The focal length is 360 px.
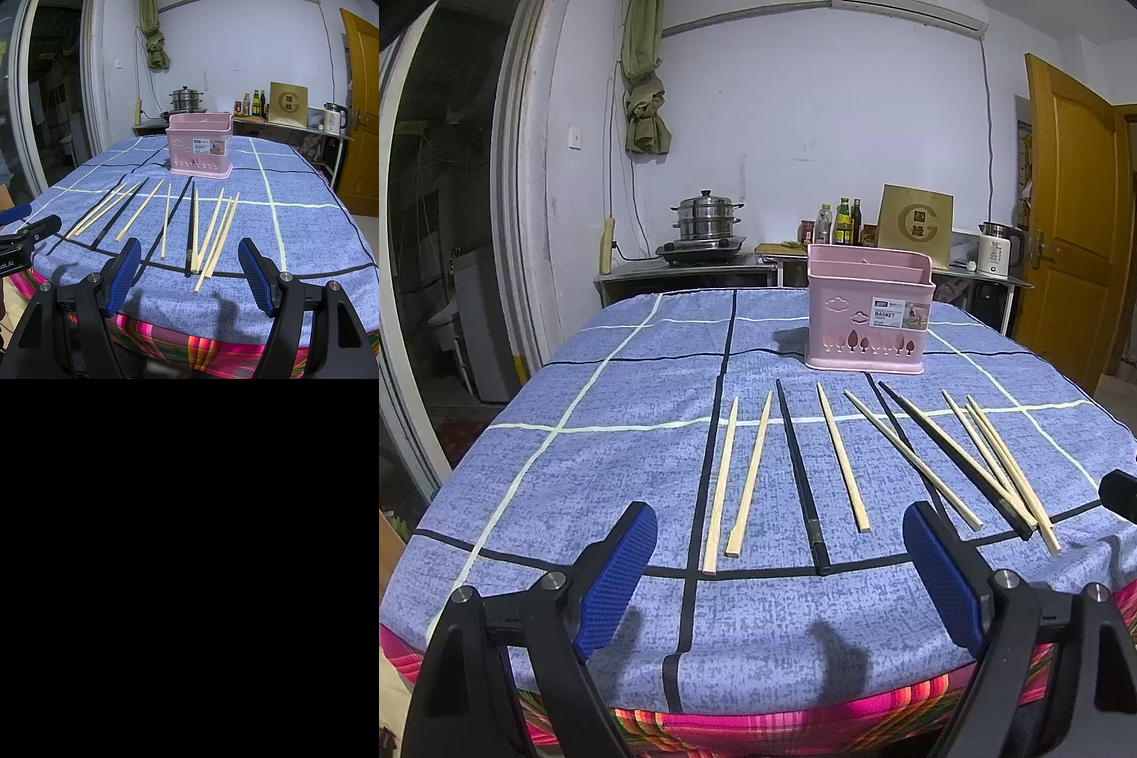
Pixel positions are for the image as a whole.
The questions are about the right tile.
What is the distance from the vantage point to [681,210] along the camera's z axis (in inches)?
54.20

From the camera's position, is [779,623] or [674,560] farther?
[674,560]

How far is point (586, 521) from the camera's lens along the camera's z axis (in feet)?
0.681

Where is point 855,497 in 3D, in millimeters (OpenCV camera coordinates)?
(65, 80, 226)

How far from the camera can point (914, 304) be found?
0.371m

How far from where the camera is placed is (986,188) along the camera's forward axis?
1420mm

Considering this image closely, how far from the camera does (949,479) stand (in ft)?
0.781

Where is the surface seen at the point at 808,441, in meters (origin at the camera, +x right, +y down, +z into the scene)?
(0.041, 0.051, 0.289)

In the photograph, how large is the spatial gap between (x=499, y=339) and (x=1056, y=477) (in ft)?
6.383

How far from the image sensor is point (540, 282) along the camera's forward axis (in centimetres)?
105.0

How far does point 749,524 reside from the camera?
0.210m

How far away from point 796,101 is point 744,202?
615mm

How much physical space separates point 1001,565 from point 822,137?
1838 millimetres

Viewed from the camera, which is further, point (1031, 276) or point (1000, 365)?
point (1031, 276)

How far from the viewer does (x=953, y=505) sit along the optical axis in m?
0.212

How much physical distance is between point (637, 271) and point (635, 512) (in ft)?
4.617

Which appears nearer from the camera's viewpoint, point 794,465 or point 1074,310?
point 794,465
